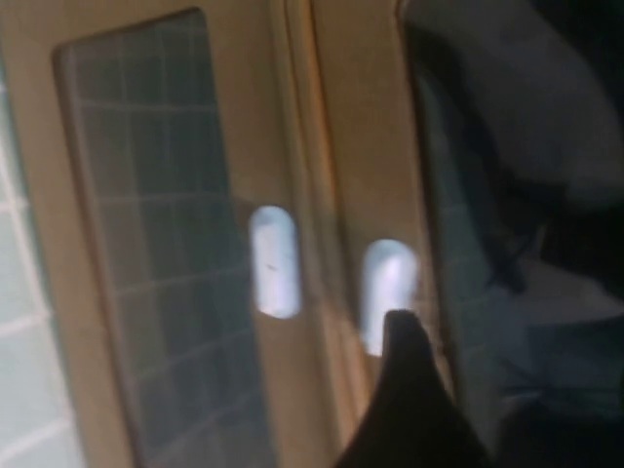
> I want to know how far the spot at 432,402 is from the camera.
Approximately 8 centimetres
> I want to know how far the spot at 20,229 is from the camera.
Approximately 26 centimetres
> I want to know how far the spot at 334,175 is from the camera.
Approximately 19 centimetres
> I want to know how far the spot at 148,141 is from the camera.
Approximately 23 centimetres
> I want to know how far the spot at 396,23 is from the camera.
Approximately 18 centimetres
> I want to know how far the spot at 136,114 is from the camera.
Approximately 23 centimetres
